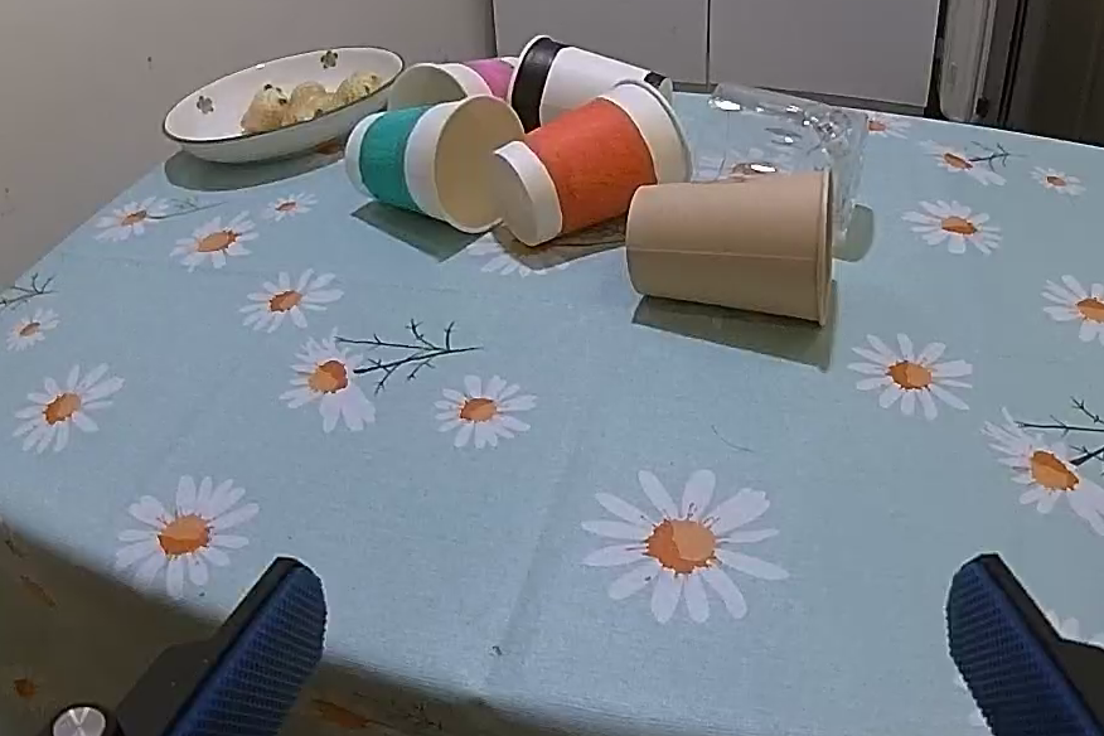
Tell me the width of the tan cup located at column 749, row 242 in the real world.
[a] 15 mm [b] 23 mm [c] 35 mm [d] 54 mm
d
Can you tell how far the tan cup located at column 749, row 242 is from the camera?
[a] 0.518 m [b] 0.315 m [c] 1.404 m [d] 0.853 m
b
